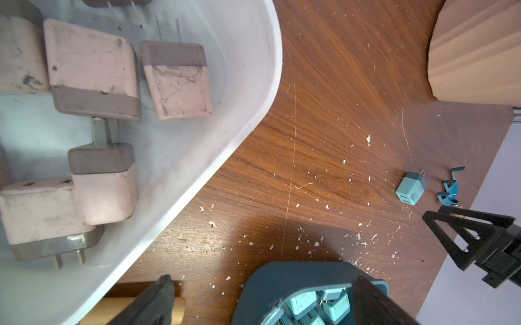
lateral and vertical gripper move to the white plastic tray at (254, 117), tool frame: 0.004 m to the left, 0.063 m up
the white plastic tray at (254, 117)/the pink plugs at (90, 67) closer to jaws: The white plastic tray
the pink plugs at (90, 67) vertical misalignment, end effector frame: 0.090 m up
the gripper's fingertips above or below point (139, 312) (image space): Above
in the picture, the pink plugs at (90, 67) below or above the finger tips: Above
